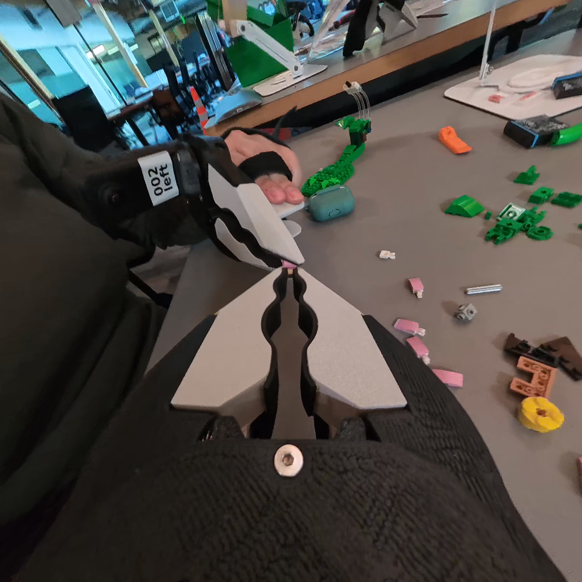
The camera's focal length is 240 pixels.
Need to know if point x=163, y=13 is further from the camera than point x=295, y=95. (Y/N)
Y
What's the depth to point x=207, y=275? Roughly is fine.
The depth is 33 centimeters.
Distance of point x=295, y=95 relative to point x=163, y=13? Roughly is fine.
That's roughly 684 centimeters.
